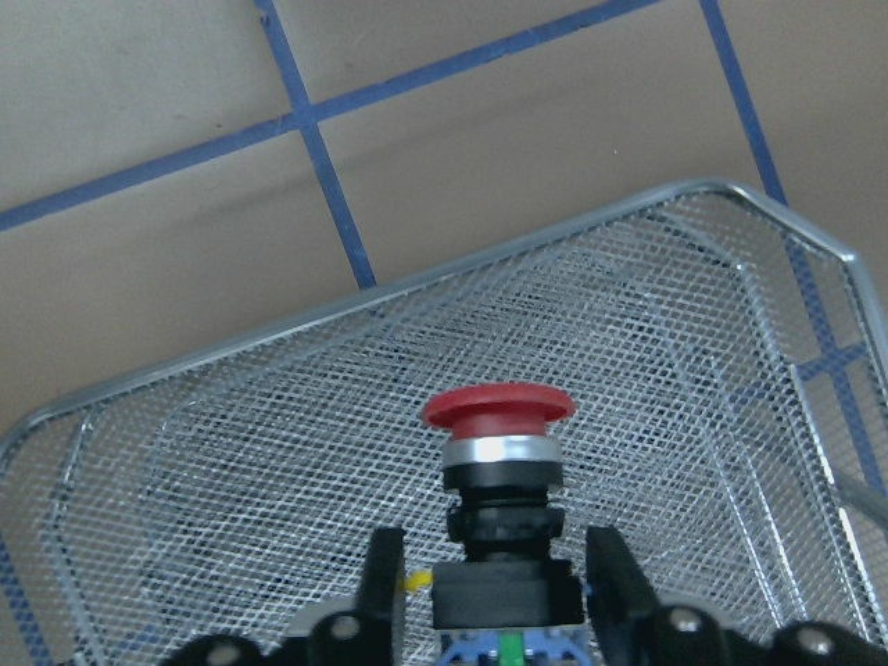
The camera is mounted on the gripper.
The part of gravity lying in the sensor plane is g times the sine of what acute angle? 3 deg
